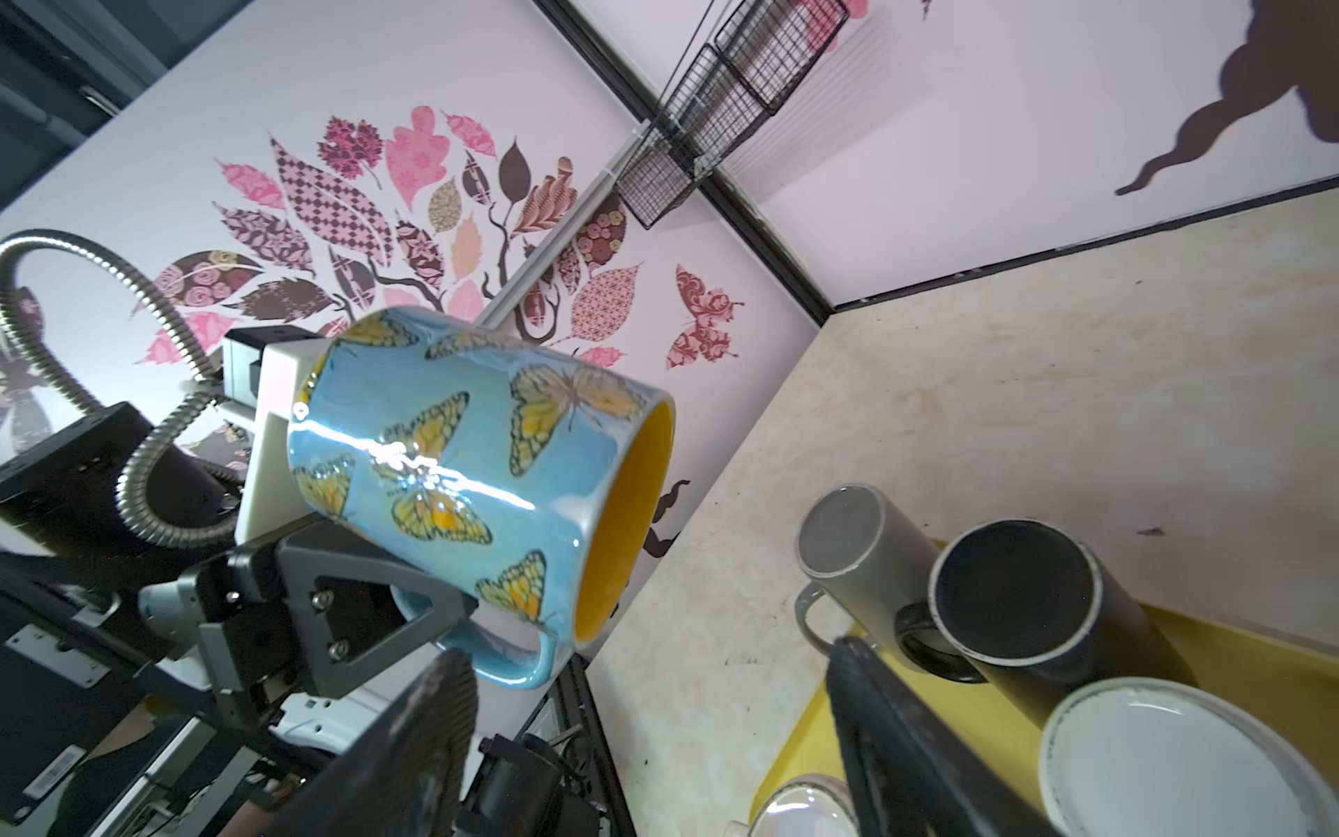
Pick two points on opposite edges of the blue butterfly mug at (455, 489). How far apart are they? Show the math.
Actual size ~ 12.9 cm
Opposite edges: (289, 426), (636, 558)
Size in pixels = sqrt((636 - 289)**2 + (558 - 426)**2) = 371 px
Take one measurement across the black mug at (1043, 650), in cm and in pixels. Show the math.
Actual size ~ 7.5 cm
Opposite edges: (1009, 698), (1104, 568)
Size in pixels = sqrt((1104 - 1009)**2 + (698 - 568)**2) = 161 px
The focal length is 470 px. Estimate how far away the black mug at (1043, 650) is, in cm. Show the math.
Distance = focal length * actual size / size in pixels = 470 * 7.5 / 161 = 21.9 cm
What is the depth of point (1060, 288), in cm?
47.9
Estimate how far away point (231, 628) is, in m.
0.181
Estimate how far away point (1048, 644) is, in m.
0.213
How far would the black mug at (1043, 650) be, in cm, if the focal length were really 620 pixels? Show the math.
Distance = focal length * actual size / size in pixels = 620 * 7.5 / 161 = 28.9 cm
